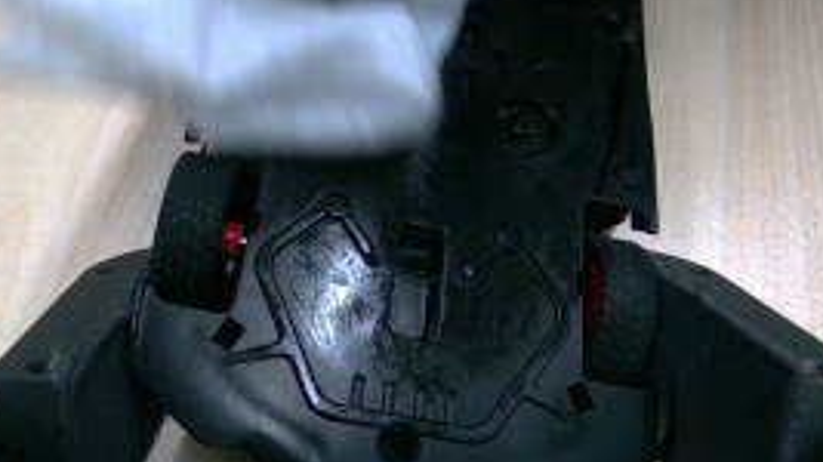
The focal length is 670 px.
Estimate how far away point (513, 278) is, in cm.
7.9
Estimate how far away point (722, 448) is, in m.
0.068
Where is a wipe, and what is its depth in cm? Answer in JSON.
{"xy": [294, 69], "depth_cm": 8.1}
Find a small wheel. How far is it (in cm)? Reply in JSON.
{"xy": [198, 241], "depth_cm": 7.9}
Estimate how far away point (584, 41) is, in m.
0.093
